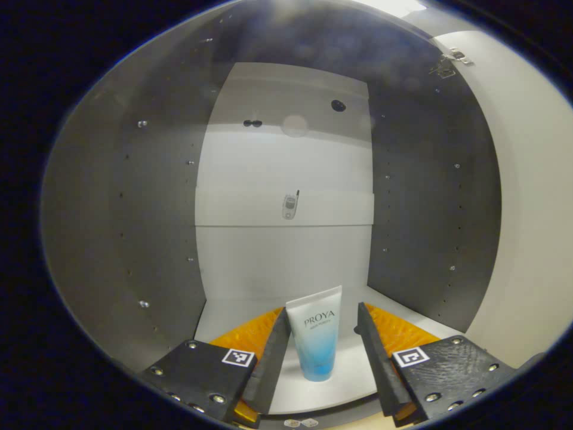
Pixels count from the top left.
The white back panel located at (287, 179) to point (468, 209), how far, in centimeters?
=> 31.0
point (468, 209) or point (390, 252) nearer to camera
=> point (468, 209)
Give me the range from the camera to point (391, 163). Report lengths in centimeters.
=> 33.1
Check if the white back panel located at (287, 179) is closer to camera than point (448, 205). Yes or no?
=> no
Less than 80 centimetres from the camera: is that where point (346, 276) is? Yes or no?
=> yes
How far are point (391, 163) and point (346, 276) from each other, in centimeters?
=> 29.2
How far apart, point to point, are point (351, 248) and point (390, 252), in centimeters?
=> 8.6
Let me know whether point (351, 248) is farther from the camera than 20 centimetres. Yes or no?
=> yes
